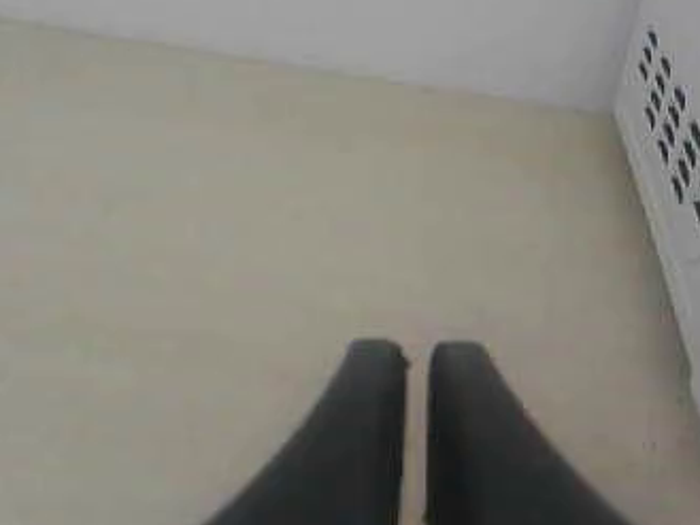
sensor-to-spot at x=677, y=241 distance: 48.3 cm.
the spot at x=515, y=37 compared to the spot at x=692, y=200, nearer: The spot at x=692, y=200.
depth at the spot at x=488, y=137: 63.6 cm.
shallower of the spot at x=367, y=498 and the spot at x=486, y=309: The spot at x=367, y=498.
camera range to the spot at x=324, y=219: 53.6 cm.
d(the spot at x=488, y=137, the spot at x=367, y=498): 56.9 cm.
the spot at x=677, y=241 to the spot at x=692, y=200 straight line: 2.4 cm.
